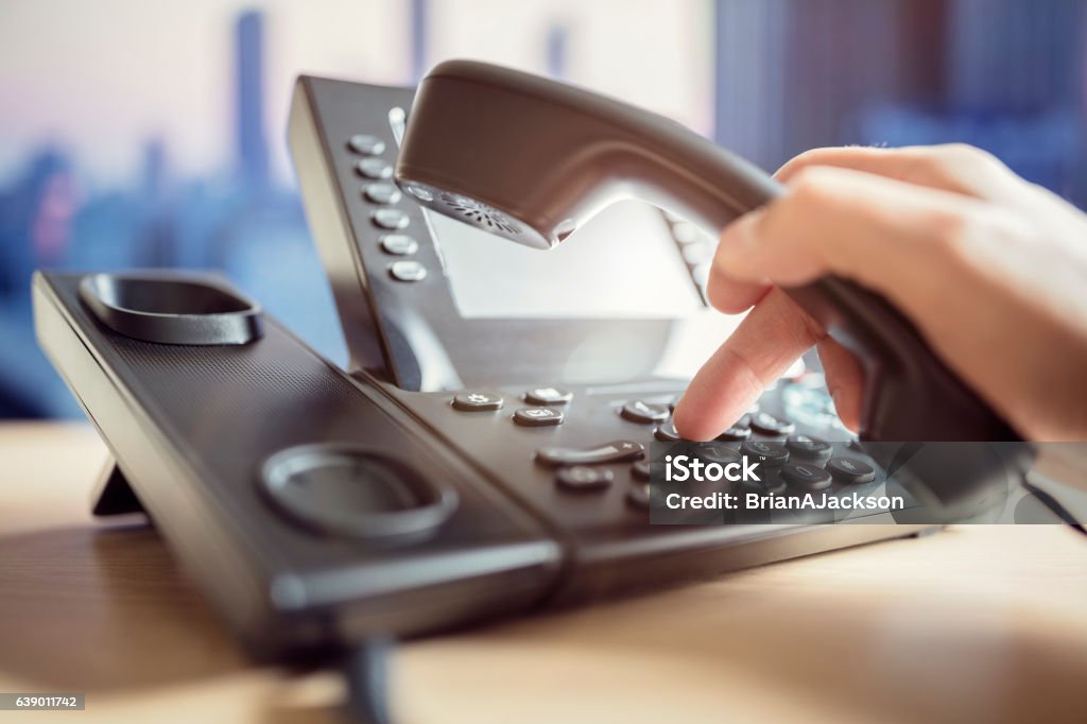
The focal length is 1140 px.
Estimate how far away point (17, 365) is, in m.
0.531
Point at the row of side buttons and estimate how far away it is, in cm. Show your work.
Location: (385, 213)
Edge pixels: (361, 134), (411, 280)
Size in pixels = sqrt((411 - 361)^2 + (280 - 134)^2) = 154 px
Physical size ≈ 5.3 cm
Depth = focal length * physical size / size in pixels = 1140 * 5.3 / 154 = 39.2 cm
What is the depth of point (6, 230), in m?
0.520
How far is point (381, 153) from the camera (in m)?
0.403
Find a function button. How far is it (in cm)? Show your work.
Location: (590, 453)
Edge pixels: (536, 458), (644, 450)
Size in pixels = sqrt((644 - 536)^2 + (458 - 450)^2) = 108 px
Physical size ≈ 2.8 cm
Depth = focal length * physical size / size in pixels = 1140 * 2.8 / 108 = 29.6 cm
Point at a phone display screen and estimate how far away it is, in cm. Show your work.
Location: (572, 271)
Edge pixels: (446, 269), (689, 273)
Size in pixels = sqrt((689 - 446)^2 + (273 - 269)^2) = 243 px
Physical size ≈ 8.8 cm
Depth = focal length * physical size / size in pixels = 1140 * 8.8 / 243 = 41.3 cm
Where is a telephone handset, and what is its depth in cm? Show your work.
Location: (665, 166)
Edge pixels: (420, 87), (1016, 435)
Size in pixels = sqrt((1016 - 420)^2 + (435 - 87)^2) = 690 px
Physical size ≈ 18.9 cm
Depth = focal length * physical size / size in pixels = 1140 * 18.9 / 690 = 31.2 cm
